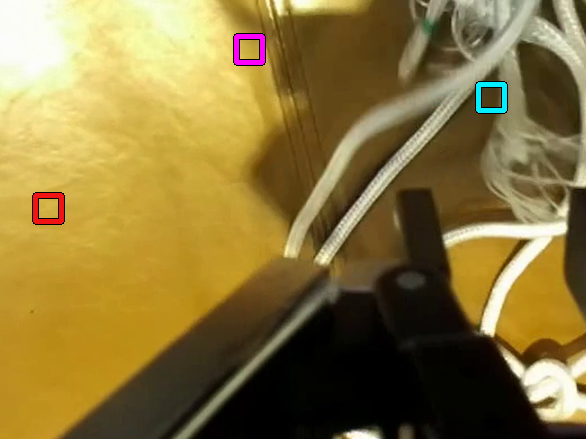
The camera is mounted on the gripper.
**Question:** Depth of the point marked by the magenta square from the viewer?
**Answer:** Around 33 cm

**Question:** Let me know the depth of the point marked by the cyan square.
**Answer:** Around 32 cm

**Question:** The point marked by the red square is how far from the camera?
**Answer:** Around 36 cm

